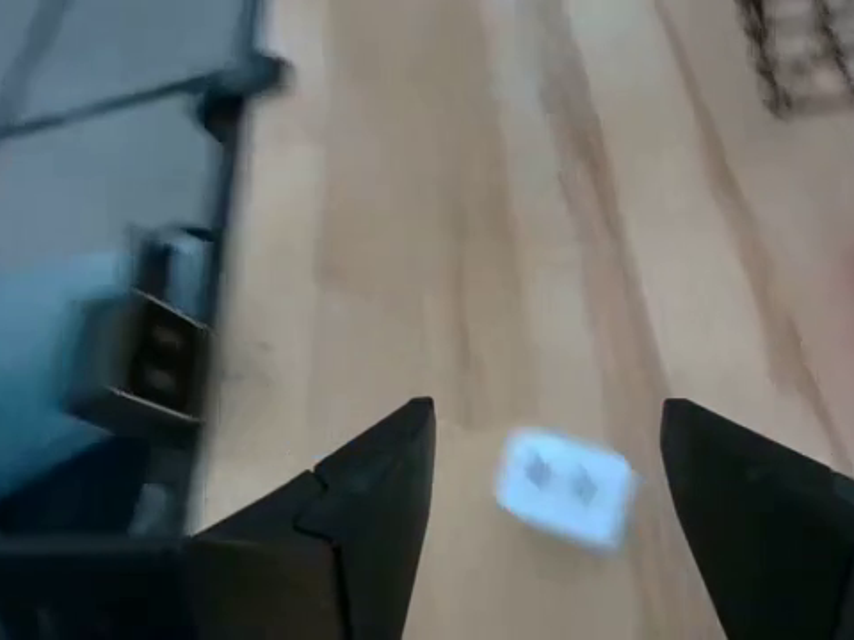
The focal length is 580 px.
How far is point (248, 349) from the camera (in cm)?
25.6
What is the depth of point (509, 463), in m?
0.16
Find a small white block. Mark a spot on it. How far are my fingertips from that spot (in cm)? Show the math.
Where the fingertips would meet: pixel (544, 420), depth ~ 10.9 cm
Small white block: pixel (566, 479), depth ~ 15.0 cm
Ahead = object depth - fingertip depth = 15.0 - 10.9 = 4.1 cm
Right of the fingertips ~ 1.0 cm
Down from the fingertips ~ 2.2 cm
Distance = sqrt(ahead**2 + right**2 + down**2) = sqrt(4.1**2 + 1.0**2 + 2.2**2) = 4.8 cm
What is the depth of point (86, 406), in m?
0.21
